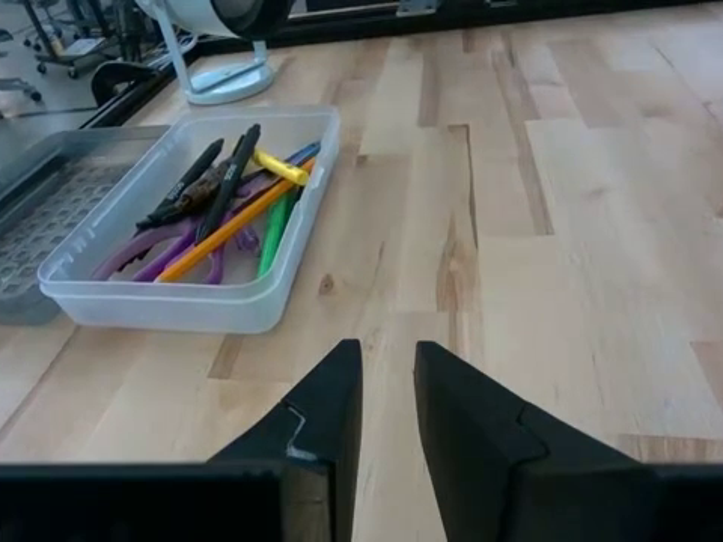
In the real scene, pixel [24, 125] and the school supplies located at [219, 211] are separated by 3298 millimetres, point to point.
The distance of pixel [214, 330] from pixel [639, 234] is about 241 millimetres.
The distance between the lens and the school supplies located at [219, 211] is 301 millimetres.
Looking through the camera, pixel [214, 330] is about 259 millimetres away.
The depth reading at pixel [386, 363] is 229 millimetres.
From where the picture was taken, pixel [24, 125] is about 2837 millimetres away.
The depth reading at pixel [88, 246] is 279 millimetres.
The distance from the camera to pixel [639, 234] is 278 millimetres.
